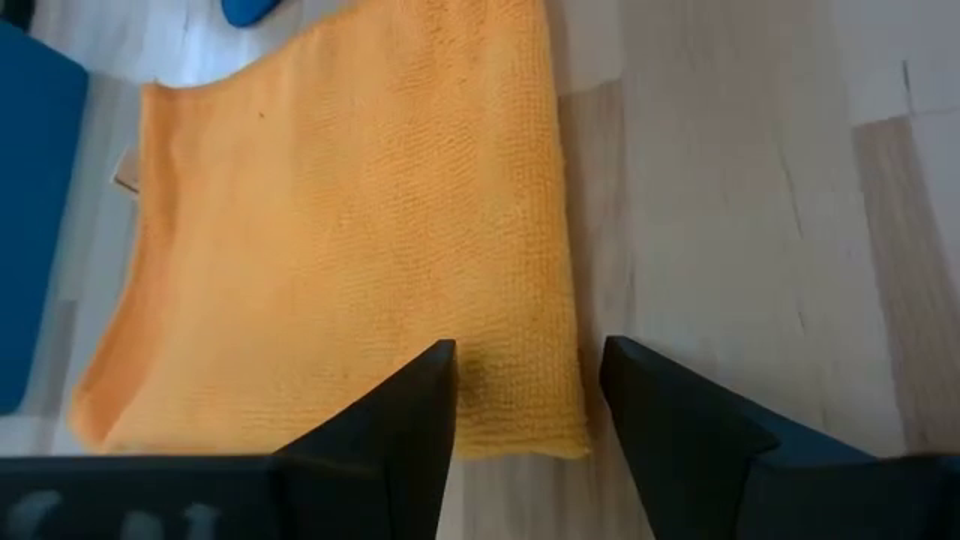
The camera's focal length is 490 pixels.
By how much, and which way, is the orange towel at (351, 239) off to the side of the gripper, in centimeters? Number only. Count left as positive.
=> 5.1
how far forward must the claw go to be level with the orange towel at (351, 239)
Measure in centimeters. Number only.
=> 4.9
